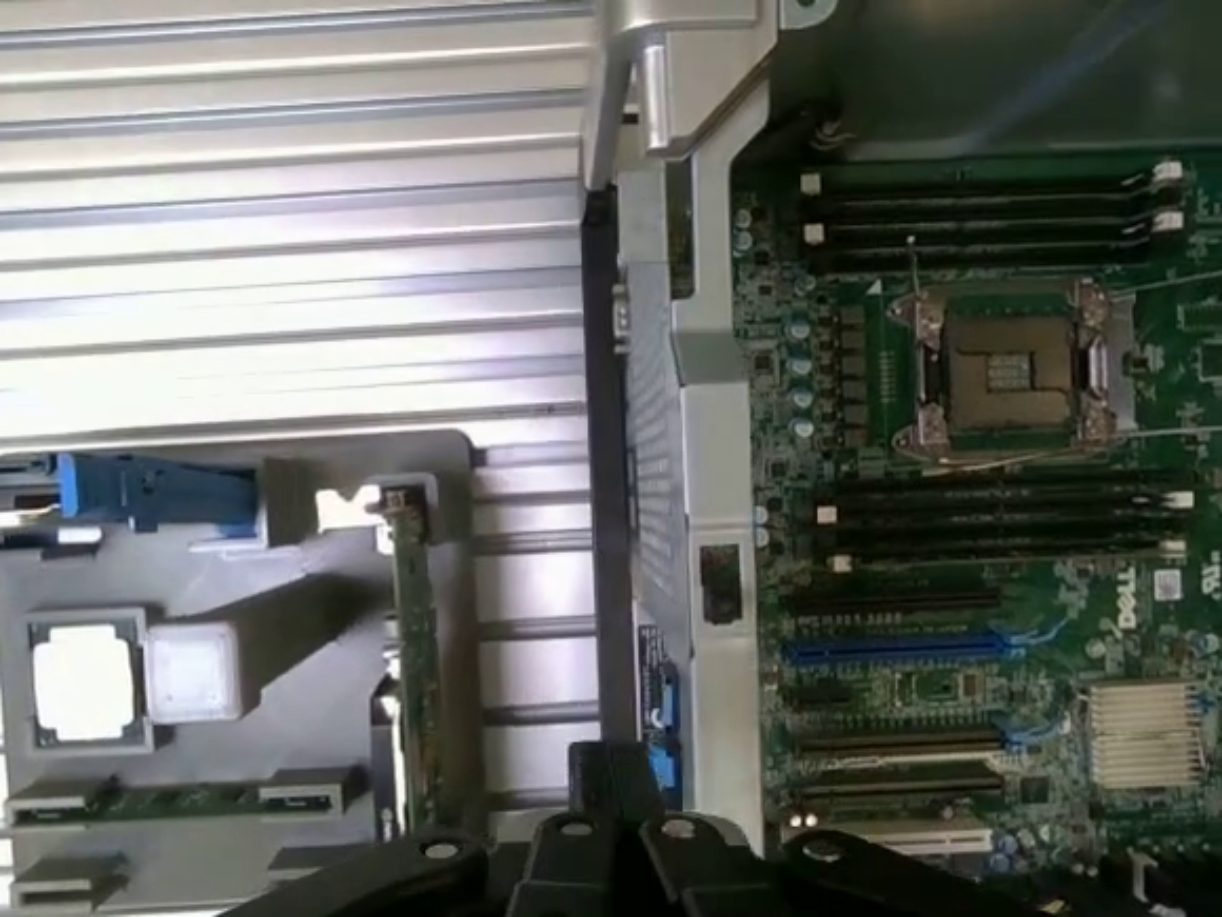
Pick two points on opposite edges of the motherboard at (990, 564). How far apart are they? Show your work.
Actual size ≈ 30.5 cm
Opposite edges: (975, 162), (1002, 876)
Size in pixels = √((1002 − 975)² + (876 − 162)²) = 715 px
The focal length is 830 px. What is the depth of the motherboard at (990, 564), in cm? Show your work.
Distance from the camera = focal length × actual size / size in pixels = 830 × 30.5 / 715 = 35.4 cm
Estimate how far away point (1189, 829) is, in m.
0.357
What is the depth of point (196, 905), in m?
0.375
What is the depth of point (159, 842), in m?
0.369
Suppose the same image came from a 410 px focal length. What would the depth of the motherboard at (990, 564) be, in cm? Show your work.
Distance from the camera = focal length × actual size / size in pixels = 410 × 30.5 / 715 = 17.5 cm
